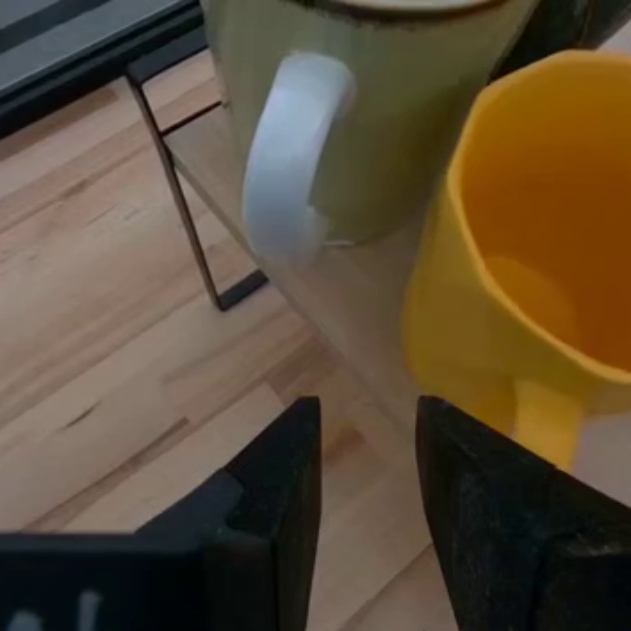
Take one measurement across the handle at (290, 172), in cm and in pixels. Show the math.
Real size ≈ 5.0 cm
Endpoints: (273, 260), (315, 53)
Apparent size = √((315 − 273)² + (260 − 53)²) = 211 px
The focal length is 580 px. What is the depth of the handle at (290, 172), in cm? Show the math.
Depth = focal length × real size / apparent size = 580 × 5.0 / 211 = 13.7 cm
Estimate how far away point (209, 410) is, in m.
0.348
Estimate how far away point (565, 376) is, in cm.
12.1
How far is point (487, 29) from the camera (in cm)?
13.1
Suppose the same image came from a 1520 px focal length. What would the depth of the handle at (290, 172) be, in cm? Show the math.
Depth = focal length × real size / apparent size = 1520 × 5.0 / 211 = 36.0 cm
